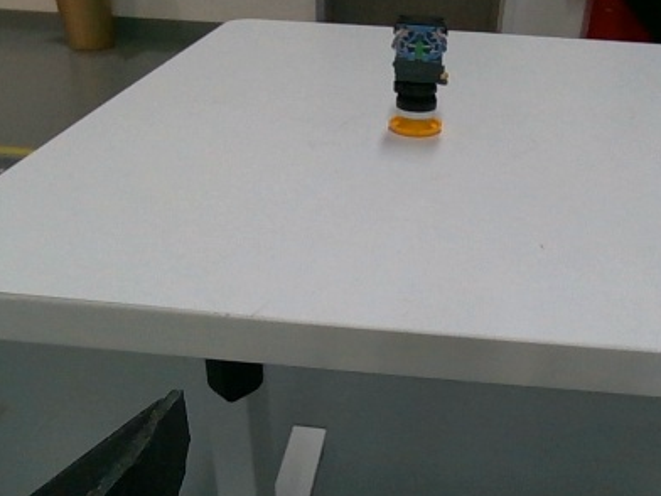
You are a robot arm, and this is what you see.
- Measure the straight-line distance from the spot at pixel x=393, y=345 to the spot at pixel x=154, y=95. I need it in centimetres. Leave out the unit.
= 38.3
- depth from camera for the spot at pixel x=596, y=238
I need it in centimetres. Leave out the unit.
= 36.3
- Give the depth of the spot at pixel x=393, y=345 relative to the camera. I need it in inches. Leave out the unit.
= 11.5
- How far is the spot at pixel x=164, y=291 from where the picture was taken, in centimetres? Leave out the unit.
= 31.8
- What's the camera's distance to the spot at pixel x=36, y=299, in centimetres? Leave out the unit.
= 31.6
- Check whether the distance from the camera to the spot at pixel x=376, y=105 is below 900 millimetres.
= Yes
